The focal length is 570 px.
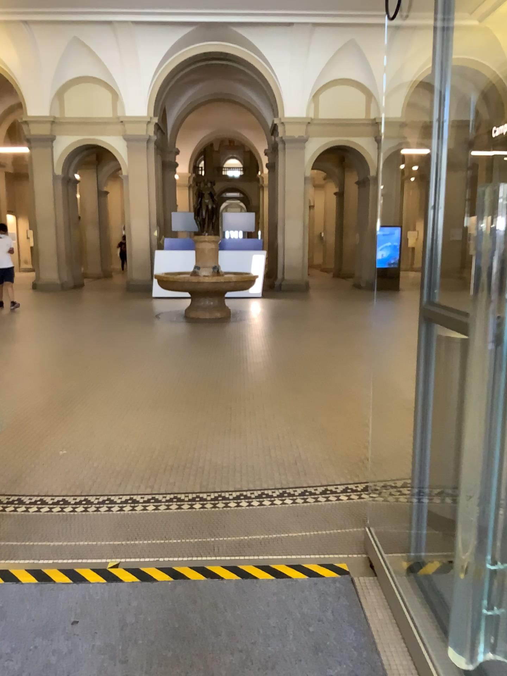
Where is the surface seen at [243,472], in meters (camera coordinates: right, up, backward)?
(-0.07, -0.84, -3.49)

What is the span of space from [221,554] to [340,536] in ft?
1.92

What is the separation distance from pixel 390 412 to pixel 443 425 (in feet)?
3.83

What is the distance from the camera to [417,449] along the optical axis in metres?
2.44

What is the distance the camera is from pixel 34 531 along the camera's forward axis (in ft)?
9.22

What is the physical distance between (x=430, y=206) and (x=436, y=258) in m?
0.21

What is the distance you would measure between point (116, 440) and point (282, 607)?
6.94ft

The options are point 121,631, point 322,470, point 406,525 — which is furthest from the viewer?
point 322,470

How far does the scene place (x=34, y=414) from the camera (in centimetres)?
453

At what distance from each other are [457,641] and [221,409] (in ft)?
10.7

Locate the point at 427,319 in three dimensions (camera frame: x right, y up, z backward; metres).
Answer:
(0.69, 0.07, -2.25)

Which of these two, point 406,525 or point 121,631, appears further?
point 406,525

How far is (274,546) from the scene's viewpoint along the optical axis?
8.71ft

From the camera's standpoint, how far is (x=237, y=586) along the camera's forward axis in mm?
2354

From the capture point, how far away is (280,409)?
475cm

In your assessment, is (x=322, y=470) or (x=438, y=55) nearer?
(x=438, y=55)

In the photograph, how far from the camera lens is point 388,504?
121 inches

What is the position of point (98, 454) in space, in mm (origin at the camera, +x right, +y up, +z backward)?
(-1038, -782, -3760)

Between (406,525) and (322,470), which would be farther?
(322,470)

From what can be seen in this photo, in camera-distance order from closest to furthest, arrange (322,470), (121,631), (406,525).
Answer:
1. (121,631)
2. (406,525)
3. (322,470)

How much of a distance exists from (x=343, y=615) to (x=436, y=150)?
1798 millimetres

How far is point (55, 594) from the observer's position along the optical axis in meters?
2.30

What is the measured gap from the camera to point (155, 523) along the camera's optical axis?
2.88 m
